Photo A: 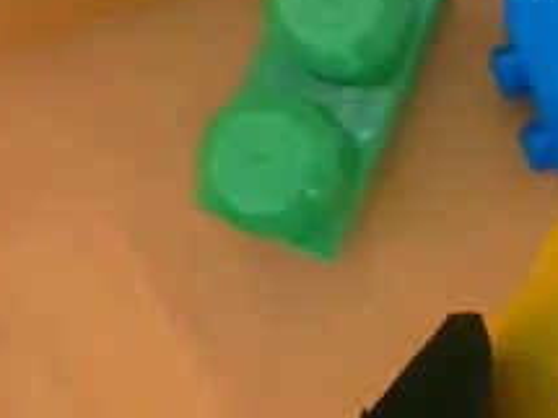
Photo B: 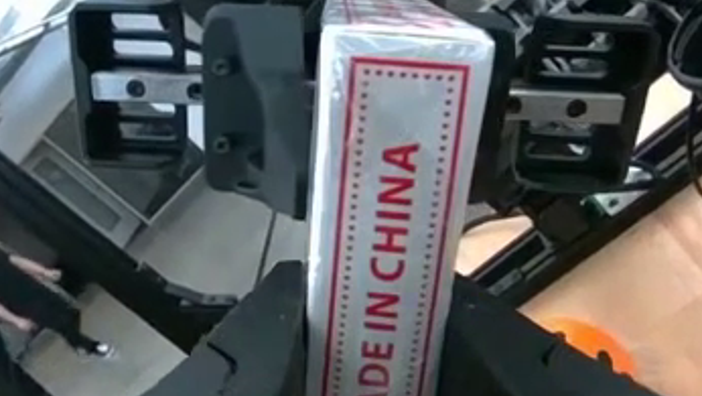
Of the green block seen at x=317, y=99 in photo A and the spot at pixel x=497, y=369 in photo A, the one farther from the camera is the green block seen at x=317, y=99 in photo A.
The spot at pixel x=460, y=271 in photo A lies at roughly 18.5 cm from the camera.
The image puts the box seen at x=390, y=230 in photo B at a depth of 7.8 cm.
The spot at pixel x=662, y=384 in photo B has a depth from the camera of 48.9 cm.
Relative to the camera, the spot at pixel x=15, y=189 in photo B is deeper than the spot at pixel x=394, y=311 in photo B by 51.8 cm.
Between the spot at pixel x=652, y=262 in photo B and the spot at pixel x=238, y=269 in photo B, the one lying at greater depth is the spot at pixel x=238, y=269 in photo B.
